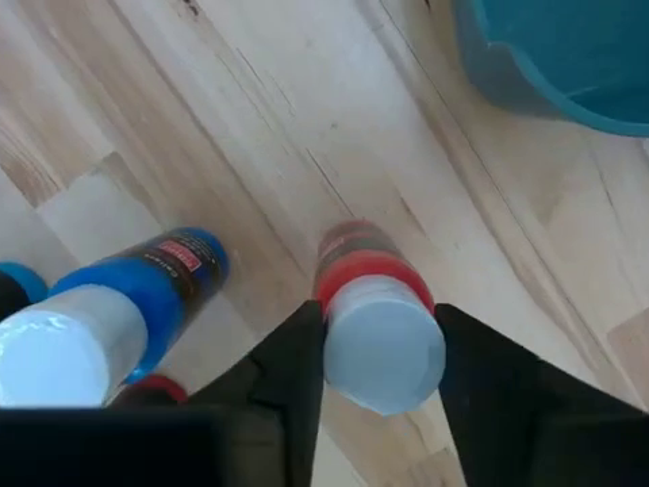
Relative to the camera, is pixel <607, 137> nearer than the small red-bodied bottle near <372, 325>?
No

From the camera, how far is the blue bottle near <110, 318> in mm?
101

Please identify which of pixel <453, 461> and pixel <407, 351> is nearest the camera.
pixel <407, 351>

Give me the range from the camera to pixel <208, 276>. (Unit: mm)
159

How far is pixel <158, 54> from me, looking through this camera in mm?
176

